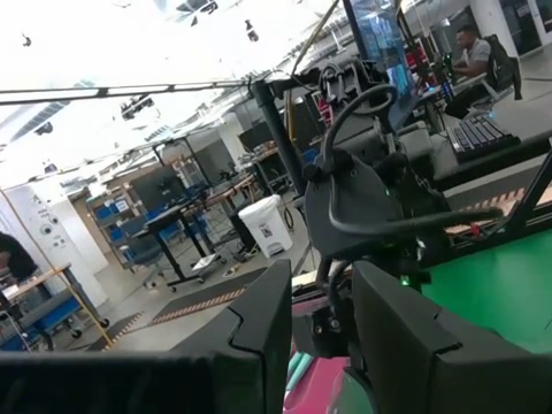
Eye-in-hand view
[request] Between pixel 130,289 and pixel 17,37, which is nearer the lens?
[reply] pixel 17,37
[request] What's the z-distance of pixel 41,231 from the camera? Use centimetres.
[reply] 494 centimetres
[request] Tell me if pixel 140,393 is farther away than pixel 192,234. True or false?
[reply] false
[request] what is distance of pixel 227,229 to the camera
Use centimetres.
[reply] 538 centimetres
[request] Pixel 153,327 is how far from the camera? Use centimetres.
[reply] 390 centimetres
